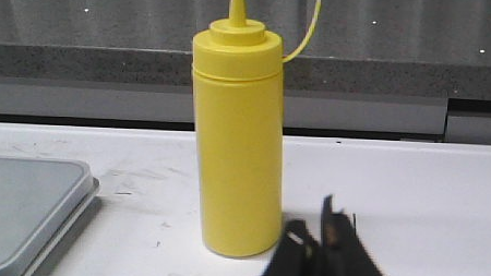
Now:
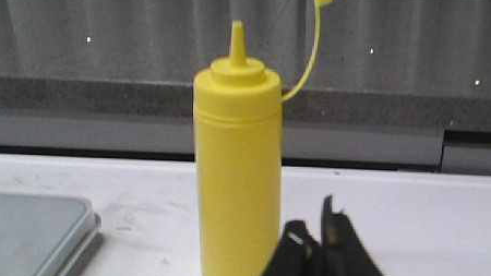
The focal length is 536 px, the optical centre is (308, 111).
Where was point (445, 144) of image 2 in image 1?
[449, 113]
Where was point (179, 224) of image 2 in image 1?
[179, 189]
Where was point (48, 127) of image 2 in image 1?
[46, 95]
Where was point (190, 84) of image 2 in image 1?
[189, 51]
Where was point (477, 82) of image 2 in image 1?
[482, 51]
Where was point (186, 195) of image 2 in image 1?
[186, 163]
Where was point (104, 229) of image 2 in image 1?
[103, 193]
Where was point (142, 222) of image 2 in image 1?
[141, 187]
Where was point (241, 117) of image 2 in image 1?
[242, 72]
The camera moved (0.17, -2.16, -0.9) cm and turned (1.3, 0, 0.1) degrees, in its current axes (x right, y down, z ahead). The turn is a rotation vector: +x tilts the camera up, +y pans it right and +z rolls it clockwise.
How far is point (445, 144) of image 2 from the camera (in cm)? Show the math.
Match in image 1: (449, 113)
Lens distortion: small
Corrected for the turn = (449, 113) rotated by (-1.3, 0, -0.1) degrees = (449, 125)
Parallax in y = 125 - 144 = -19 px
Pixels from centre = 125 - 111 = 14 px
Depth = (focal length * move down - pixels from centre * move ahead) / parallax = (536 * (-2.16) - 14 * (-0.9)) / (-19) = (-1157.76 - (-12.6)) / (-19) = -1145.16 / (-19) = 60.3 cm
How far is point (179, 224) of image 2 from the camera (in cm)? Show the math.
Match in image 1: (179, 189)
Lens distortion: small
Corrected for the turn = (179, 189) rotated by (-1.3, 0, -0.1) degrees = (179, 202)
Parallax in y = 202 - 224 = -22 px
Pixels from centre = 202 - 111 = 91 px
Depth = (focal length * move down - pixels from centre * move ahead) / parallax = (536 * (-2.16) - 91 * (-0.9)) / (-22) = (-1157.76 - (-81.9)) / (-22) = -1075.86 / (-22) = 48.9 cm
